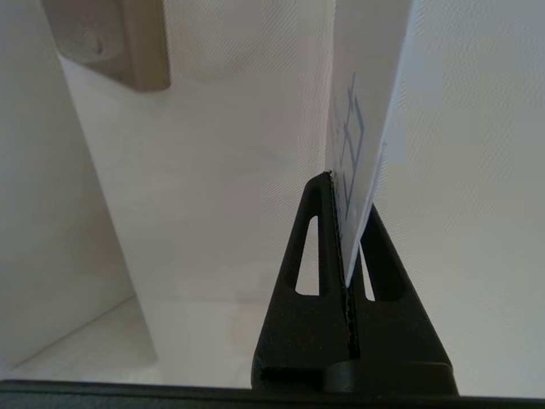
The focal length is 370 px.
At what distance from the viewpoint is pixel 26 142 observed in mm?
611

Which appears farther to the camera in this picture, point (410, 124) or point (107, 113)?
point (107, 113)

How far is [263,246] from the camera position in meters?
0.263

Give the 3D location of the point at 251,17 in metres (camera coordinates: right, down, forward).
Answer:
(-0.010, -0.085, 0.166)

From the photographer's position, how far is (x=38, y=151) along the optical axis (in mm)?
631

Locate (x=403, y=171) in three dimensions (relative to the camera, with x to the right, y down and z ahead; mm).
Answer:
(61, -15, 167)

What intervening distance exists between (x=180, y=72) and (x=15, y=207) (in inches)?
23.68

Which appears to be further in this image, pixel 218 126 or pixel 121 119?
pixel 121 119

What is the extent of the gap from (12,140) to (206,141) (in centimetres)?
51.8

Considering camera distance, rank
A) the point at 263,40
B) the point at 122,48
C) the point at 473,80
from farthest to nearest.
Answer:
the point at 122,48 → the point at 263,40 → the point at 473,80

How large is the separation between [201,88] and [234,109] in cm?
2.5

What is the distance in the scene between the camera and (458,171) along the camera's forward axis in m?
0.151

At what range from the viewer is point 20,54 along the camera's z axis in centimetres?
53.6

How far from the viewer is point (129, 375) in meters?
0.896

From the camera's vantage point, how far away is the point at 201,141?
0.236 metres

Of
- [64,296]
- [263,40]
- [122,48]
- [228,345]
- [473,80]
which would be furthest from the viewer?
[64,296]

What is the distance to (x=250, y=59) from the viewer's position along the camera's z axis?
18.0 cm

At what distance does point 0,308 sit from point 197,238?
2.254 feet

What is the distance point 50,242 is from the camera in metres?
0.750

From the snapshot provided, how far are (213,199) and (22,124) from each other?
491 mm

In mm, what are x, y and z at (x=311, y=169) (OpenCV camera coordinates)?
(21, -19, 194)

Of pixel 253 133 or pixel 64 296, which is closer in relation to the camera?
pixel 253 133
